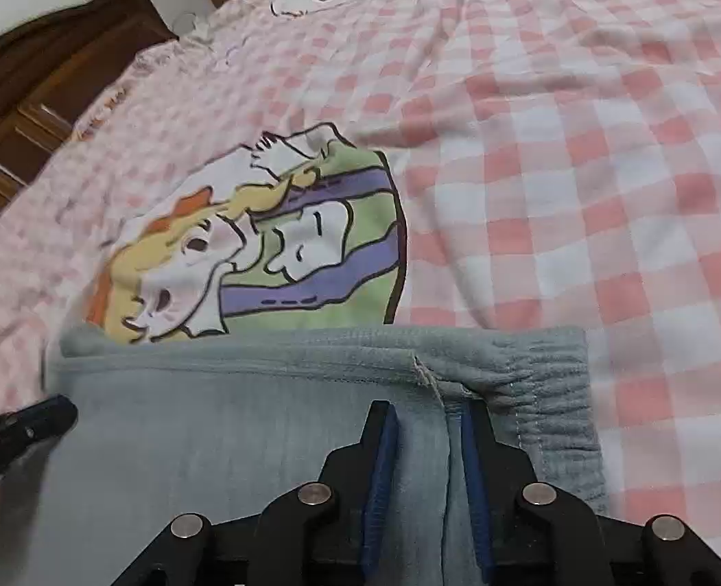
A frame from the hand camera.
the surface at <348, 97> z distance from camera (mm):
263
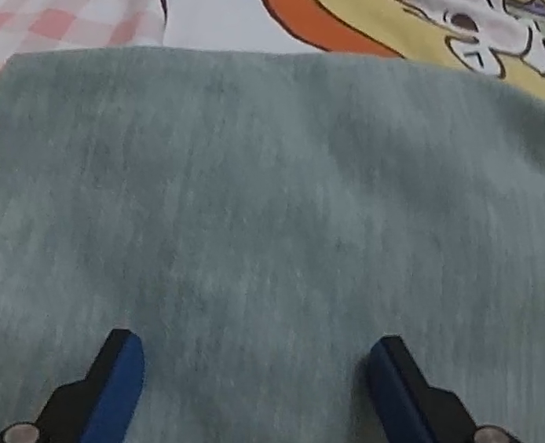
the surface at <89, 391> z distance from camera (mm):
85
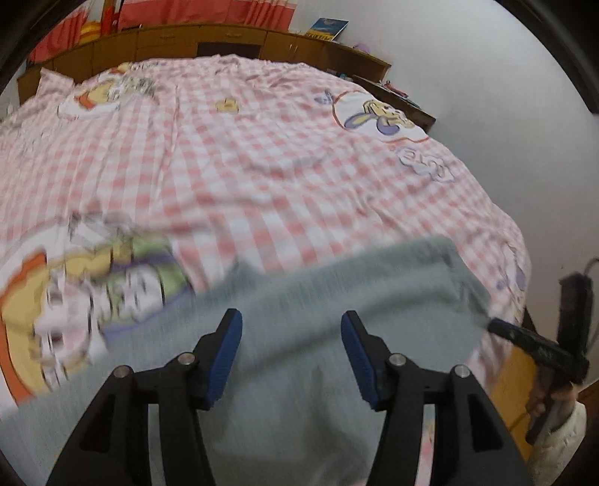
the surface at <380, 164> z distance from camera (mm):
357
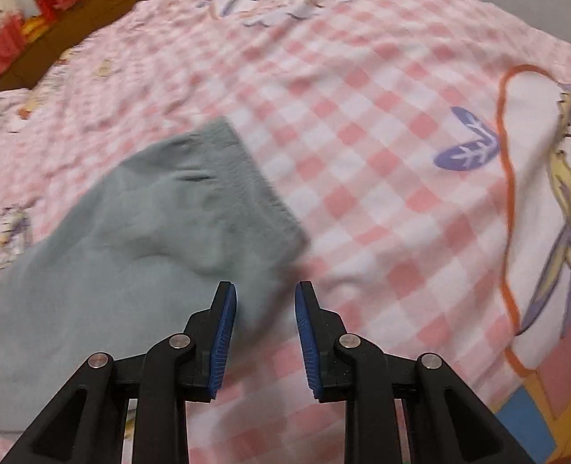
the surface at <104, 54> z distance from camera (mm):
393
